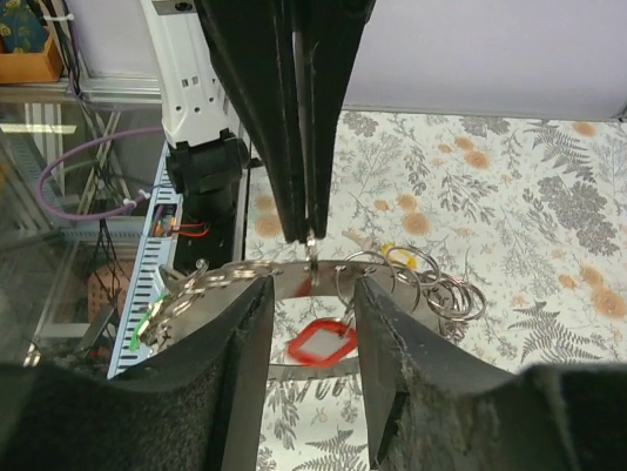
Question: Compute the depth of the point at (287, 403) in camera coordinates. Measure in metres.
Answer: 0.480m

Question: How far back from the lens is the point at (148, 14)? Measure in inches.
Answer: 15.6in

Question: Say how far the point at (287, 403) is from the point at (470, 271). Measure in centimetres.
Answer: 28.8cm

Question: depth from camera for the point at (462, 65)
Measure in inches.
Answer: 31.4in

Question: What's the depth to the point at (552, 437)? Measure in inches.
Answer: 1.2in

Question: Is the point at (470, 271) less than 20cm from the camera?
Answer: no

